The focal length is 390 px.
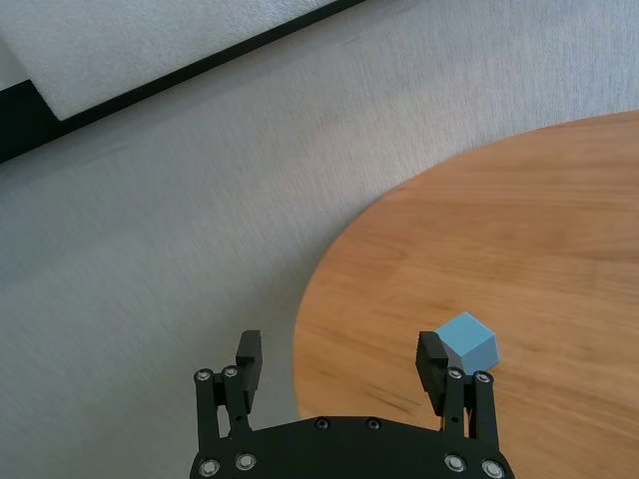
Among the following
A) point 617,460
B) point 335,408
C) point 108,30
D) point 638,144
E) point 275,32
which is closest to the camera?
point 617,460

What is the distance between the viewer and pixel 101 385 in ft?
1.721

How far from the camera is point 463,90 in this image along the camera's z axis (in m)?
0.548

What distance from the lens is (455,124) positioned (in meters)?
0.565

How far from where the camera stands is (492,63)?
0.547m

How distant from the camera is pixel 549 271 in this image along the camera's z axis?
33.3 centimetres

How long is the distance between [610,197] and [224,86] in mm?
419

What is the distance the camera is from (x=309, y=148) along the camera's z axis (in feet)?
1.650

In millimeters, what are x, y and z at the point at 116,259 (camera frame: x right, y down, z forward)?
(-240, 20, 471)

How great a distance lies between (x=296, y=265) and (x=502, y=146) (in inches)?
13.33

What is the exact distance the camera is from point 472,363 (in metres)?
0.270

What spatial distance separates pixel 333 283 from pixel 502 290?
0.171 meters

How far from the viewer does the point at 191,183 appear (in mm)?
468

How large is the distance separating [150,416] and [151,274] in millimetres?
230

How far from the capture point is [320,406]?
30.5 centimetres

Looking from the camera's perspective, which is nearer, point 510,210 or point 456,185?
point 510,210

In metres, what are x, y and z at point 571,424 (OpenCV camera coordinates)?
(0.153, 0.108, 0.231)

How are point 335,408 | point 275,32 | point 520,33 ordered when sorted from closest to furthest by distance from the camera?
point 335,408
point 275,32
point 520,33

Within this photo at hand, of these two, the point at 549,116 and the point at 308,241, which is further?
the point at 549,116

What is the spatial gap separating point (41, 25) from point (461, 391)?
0.431 meters

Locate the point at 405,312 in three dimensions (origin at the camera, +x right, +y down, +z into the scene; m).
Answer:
(0.083, 0.063, 0.357)

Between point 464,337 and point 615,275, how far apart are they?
0.466 ft

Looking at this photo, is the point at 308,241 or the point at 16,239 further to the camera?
the point at 308,241
